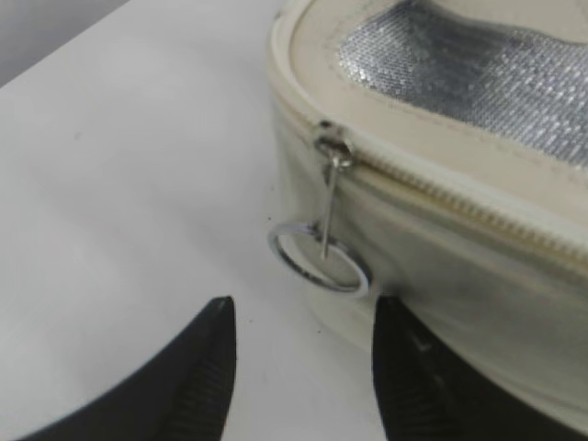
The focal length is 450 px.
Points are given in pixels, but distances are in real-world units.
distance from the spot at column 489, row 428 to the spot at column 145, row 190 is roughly 199 mm
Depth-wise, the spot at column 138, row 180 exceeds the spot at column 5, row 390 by 52 mm.
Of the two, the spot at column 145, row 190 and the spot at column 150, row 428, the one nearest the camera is the spot at column 150, row 428.
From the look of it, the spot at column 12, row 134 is 250 mm from the camera.
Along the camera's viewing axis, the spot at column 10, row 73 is 316 mm out.
